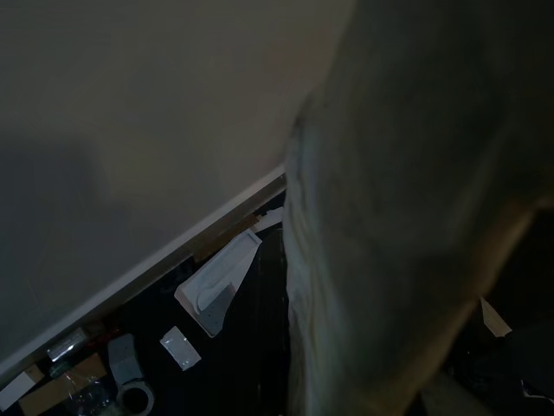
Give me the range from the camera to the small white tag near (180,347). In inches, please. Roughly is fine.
23 in
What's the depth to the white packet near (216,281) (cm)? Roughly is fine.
62 cm
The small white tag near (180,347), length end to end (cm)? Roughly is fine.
7 cm
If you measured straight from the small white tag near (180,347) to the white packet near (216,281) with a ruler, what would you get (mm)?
127 mm
